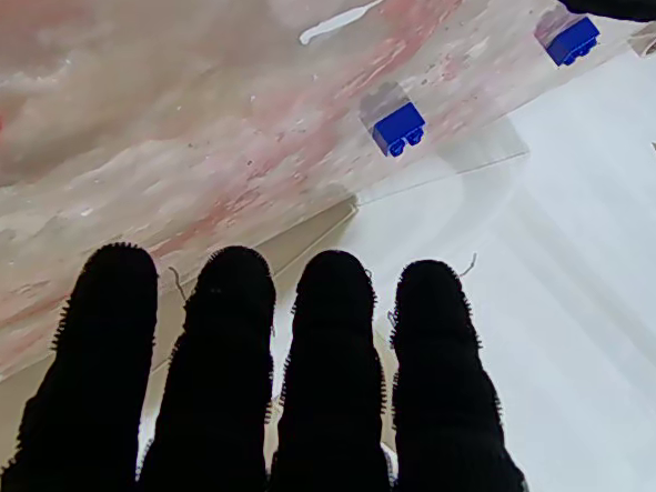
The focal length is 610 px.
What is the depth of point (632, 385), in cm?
66.4
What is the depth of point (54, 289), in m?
0.343
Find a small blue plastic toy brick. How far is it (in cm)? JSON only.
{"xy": [573, 43], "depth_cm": 50.9}
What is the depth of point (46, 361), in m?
0.466
